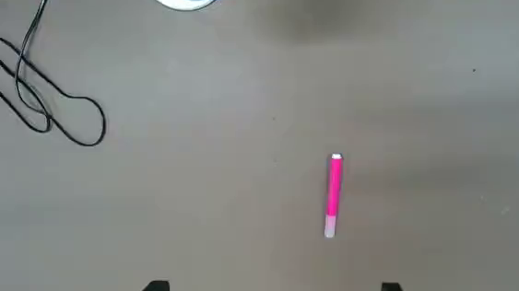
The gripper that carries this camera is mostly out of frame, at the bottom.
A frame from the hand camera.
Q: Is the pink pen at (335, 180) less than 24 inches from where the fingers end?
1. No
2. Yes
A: 2.
